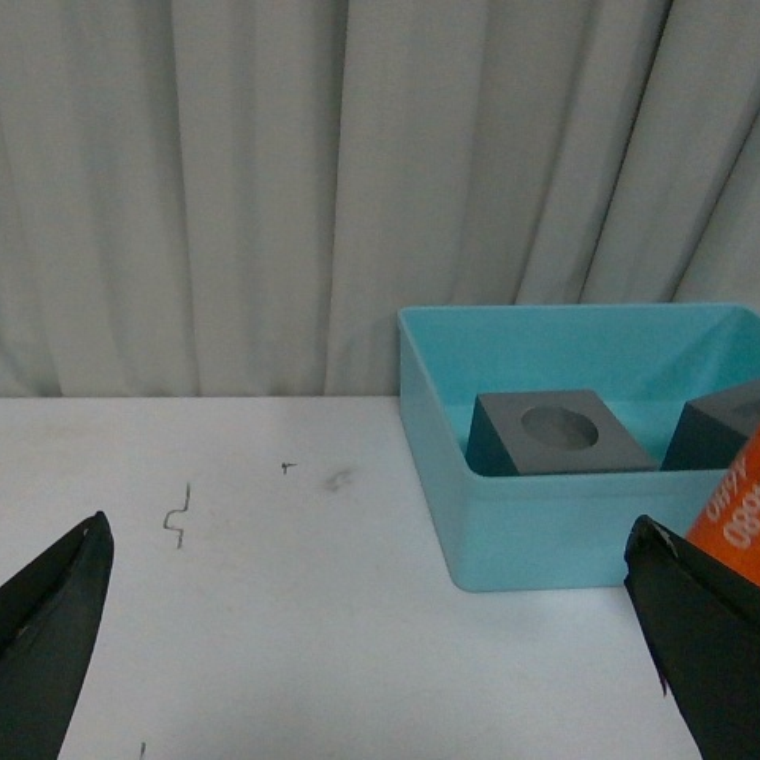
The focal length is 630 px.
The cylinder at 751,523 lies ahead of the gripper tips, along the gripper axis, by 13.7 cm.
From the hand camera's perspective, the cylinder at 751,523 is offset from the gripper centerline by 12.5 cm down.
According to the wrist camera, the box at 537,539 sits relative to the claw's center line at 20.0 cm down.
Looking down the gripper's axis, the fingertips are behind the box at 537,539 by 20.8 cm.
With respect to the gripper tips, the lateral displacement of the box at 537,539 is 13.7 cm right.
